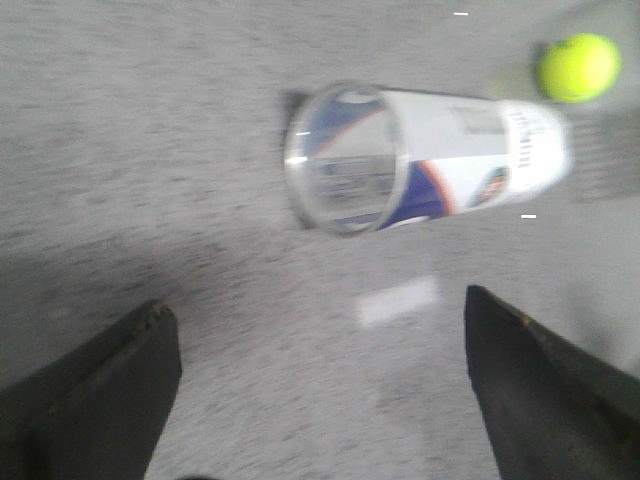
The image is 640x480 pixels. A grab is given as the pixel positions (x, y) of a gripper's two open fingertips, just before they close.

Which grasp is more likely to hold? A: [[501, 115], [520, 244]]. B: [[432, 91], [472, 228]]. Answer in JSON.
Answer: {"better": "B", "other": "off_balance"}

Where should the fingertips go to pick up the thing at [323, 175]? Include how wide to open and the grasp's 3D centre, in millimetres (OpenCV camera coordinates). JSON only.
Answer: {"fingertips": [[441, 91], [463, 234]], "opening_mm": 81, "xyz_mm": [73, -31, 273]}

